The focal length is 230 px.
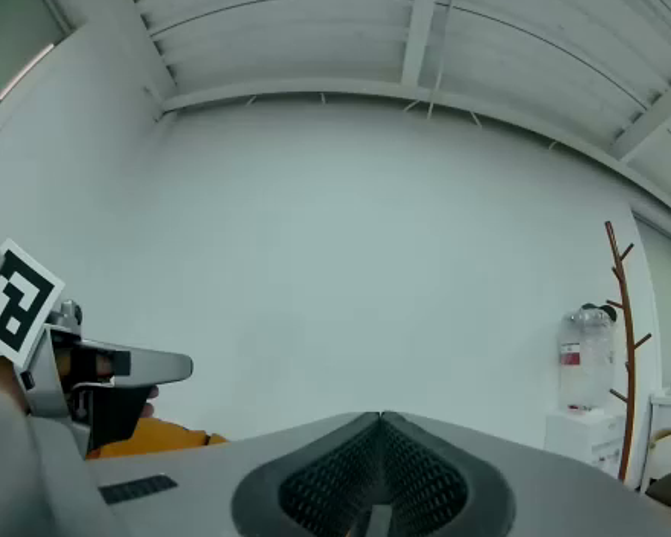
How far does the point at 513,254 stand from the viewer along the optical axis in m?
1.02

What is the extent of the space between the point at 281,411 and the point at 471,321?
94.2cm

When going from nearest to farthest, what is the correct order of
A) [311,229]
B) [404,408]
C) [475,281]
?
[404,408], [475,281], [311,229]

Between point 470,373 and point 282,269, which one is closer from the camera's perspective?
point 470,373

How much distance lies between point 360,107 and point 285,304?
150.8cm

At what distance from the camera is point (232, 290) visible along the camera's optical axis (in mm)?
1097

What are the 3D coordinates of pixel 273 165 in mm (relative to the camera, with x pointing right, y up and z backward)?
(-385, 628, -1391)

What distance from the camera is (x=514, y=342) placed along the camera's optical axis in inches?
33.36

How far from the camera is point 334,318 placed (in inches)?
39.16

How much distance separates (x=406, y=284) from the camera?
3.348 ft

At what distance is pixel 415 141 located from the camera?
1.39 m

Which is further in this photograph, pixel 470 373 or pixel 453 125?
pixel 453 125

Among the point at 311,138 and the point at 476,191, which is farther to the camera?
the point at 311,138

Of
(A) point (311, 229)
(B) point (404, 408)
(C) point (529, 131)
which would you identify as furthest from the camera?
(C) point (529, 131)

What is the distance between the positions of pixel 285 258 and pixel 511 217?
1282mm

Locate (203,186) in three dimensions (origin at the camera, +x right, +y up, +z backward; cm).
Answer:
(-83.6, 52.2, -139.4)

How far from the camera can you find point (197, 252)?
3.960 ft

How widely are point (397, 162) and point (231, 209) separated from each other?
0.99m

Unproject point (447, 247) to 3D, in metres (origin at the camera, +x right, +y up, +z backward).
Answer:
(0.555, 0.116, -1.072)

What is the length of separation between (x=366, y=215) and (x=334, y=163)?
0.42m

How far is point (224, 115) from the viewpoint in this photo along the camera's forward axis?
1.71 m

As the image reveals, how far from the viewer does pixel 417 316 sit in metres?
0.96

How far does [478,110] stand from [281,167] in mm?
1401
